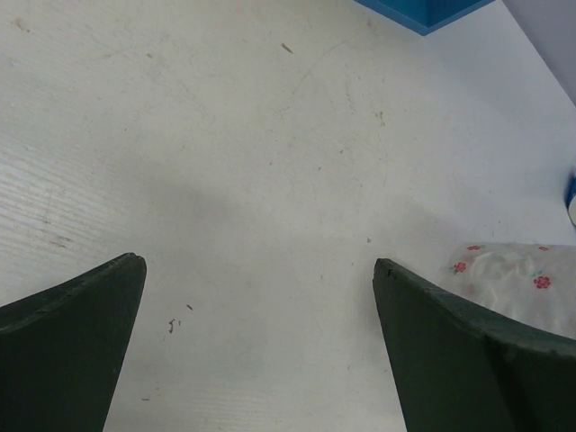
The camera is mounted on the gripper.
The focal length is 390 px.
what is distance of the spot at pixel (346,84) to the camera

Roughly 14.7 in

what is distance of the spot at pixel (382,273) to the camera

Roughly 5.6 in

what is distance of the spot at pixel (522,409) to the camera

Roughly 2.5 in

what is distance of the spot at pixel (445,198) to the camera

Roughly 18.2 in

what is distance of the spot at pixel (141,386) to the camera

Roughly 8.9 in

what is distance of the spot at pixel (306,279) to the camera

Roughly 12.4 in

